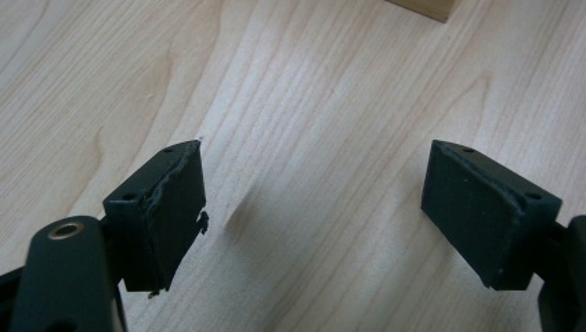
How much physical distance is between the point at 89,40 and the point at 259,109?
0.353ft

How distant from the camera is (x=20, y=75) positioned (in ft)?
0.513

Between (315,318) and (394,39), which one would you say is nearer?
(315,318)

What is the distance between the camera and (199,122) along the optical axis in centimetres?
12.8

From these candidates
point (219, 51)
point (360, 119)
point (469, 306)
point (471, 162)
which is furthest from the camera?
point (219, 51)

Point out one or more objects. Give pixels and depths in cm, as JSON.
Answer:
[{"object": "bare table", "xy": [311, 104], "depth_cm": 12.2}]

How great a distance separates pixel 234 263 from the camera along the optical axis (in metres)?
0.107

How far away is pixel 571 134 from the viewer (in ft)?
0.335

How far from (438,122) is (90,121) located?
5.95 inches

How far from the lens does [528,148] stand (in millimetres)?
103

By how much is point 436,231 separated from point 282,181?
0.056 m

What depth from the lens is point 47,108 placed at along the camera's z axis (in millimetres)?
145

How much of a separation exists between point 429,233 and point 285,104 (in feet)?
0.238

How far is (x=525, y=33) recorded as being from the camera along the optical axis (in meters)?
0.118

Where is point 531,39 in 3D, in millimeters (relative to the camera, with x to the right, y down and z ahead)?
(93, -50, 116)

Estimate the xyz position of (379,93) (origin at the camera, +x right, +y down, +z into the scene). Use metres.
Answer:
(0.034, -0.029, 0.119)

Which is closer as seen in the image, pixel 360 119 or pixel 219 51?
pixel 360 119

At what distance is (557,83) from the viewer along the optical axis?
109 millimetres
